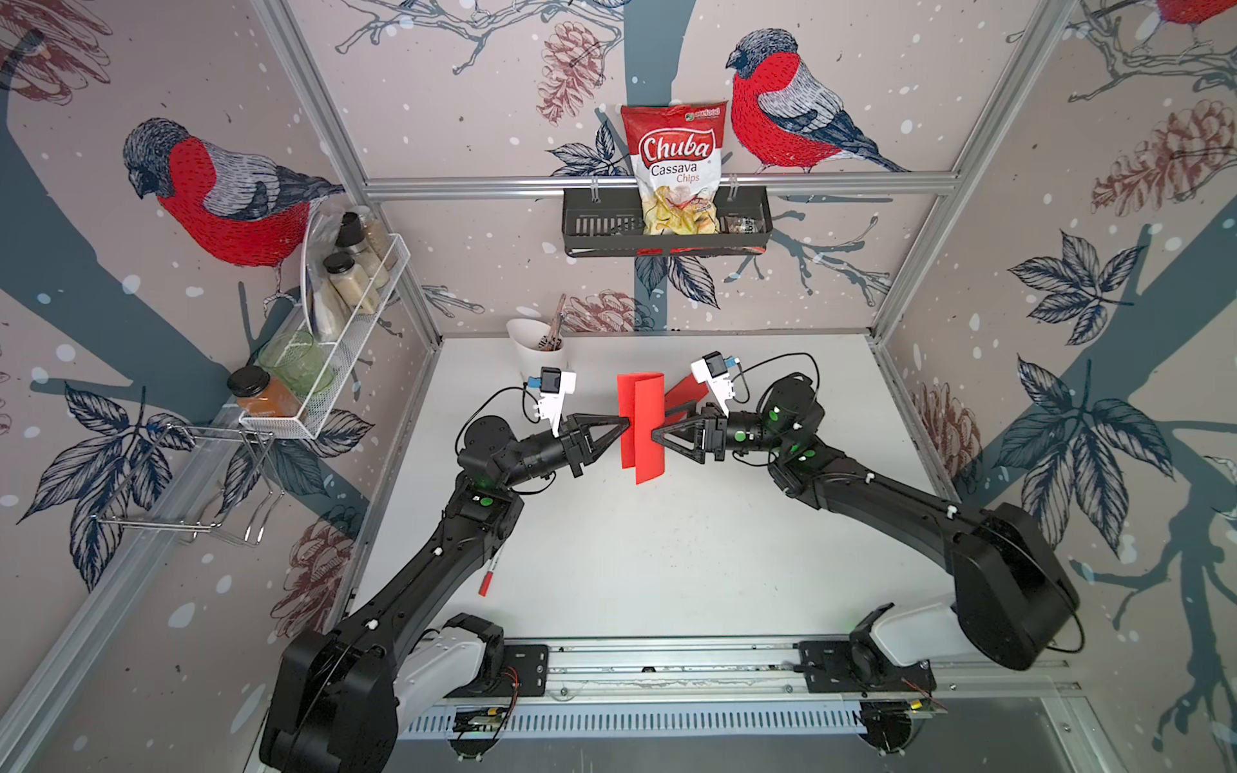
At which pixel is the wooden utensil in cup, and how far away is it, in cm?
(548, 343), 111.1 cm
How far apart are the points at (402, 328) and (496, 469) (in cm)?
72.1
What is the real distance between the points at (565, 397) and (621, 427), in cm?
9.7
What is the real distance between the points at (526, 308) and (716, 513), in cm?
69.6
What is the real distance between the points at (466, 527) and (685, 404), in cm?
35.3
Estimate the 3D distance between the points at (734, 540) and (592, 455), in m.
0.391
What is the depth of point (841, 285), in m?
1.200
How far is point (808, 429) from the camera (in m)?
0.607
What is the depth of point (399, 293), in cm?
112.7
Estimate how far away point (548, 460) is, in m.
0.640
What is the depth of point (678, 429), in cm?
63.5
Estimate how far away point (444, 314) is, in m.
1.231
